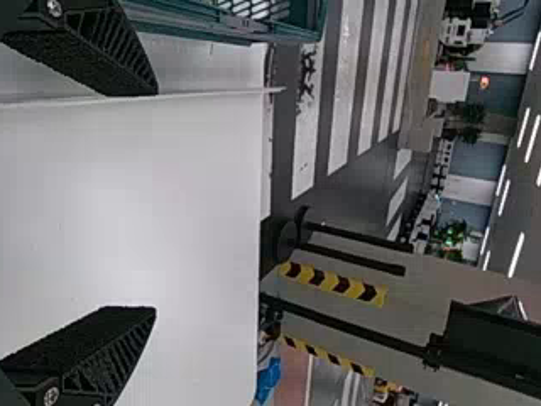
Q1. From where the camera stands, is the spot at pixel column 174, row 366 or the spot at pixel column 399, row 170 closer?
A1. The spot at pixel column 174, row 366

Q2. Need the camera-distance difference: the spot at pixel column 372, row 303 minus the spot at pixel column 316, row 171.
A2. -2.0 ft

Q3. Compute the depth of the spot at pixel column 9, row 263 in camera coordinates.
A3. 1.1 ft

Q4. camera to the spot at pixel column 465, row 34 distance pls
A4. 24.9 ft

